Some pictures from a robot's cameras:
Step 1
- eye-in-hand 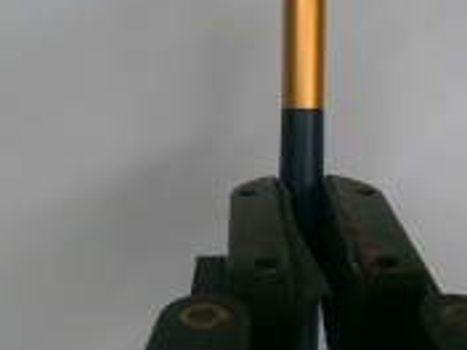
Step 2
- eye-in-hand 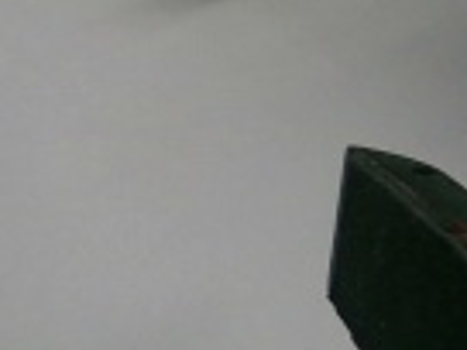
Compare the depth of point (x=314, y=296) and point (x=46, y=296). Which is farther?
point (x=314, y=296)

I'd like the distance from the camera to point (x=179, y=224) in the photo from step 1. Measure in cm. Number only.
13.8

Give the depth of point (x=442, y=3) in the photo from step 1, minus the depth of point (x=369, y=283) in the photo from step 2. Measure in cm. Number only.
4.4

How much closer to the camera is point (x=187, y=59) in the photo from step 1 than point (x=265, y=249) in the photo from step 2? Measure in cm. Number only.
10.4

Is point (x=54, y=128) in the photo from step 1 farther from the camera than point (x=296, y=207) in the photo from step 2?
No

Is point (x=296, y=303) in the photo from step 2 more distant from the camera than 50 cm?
No

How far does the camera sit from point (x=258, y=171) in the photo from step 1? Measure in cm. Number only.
13.9

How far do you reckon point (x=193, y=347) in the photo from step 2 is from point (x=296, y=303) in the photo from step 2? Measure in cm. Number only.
3.9

